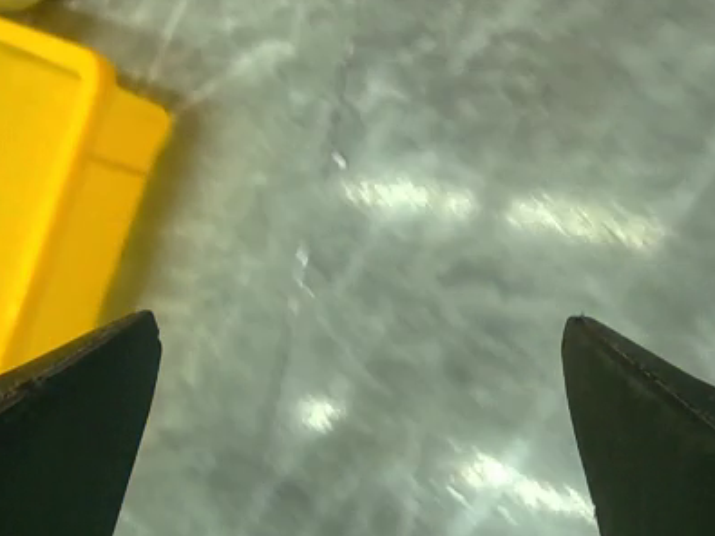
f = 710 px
(1) For pixel (504, 109) and pixel (0, 178), whose distance to the camera is larger?
Solution: pixel (0, 178)
(2) I need the actual distance from pixel (0, 178) to pixel (165, 247), not the on-screen one. (Unit: cm)
Solution: 16.1 cm
(3) Quick one: depth of pixel (6, 140), in cm?
Solution: 47.2 cm
(4) Pixel (91, 381) is it farther from camera than pixel (371, 437)? (Y/N)
Solution: N
(5) Distance from camera: which is greater, pixel (76, 480) or pixel (165, 247)?
Solution: pixel (165, 247)
(6) Find the distance between pixel (371, 437) and pixel (6, 140). (Unit: cm)
Solution: 32.8 cm
